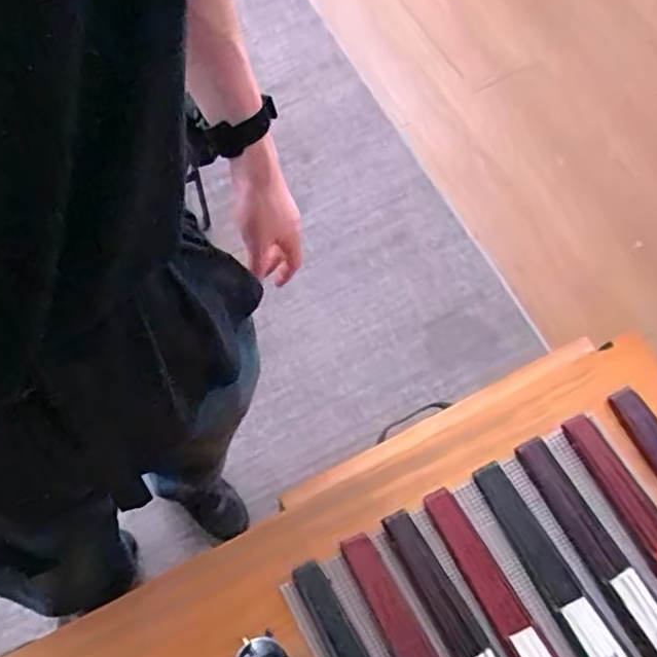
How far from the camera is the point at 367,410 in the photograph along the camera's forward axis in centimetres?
144.8

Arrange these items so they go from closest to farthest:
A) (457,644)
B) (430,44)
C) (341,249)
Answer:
(457,644), (341,249), (430,44)

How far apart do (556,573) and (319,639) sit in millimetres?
218

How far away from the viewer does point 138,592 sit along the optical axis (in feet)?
1.817

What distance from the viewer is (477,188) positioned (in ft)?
6.200

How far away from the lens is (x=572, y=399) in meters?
0.628

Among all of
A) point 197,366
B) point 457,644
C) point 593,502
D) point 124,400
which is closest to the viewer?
point 124,400

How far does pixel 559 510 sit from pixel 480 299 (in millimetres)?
1066

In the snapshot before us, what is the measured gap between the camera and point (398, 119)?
77.87 inches

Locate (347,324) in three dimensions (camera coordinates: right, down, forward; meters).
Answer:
(0.041, -0.009, 1.547)

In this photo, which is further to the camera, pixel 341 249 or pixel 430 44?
pixel 430 44

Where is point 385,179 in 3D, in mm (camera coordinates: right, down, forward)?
(143, -398, 1724)

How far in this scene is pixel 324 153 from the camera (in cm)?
174.4

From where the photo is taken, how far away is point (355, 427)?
142.1 centimetres

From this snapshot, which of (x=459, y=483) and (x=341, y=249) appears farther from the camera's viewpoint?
(x=341, y=249)

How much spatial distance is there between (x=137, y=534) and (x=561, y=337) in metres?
1.171

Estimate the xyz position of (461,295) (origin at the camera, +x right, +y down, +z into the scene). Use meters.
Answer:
(0.324, -0.079, 1.615)

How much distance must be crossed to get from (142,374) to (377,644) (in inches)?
12.45

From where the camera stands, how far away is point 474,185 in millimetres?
1893

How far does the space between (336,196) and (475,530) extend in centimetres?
124.0

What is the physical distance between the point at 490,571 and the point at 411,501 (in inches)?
3.50

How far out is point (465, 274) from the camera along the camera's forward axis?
165.9cm
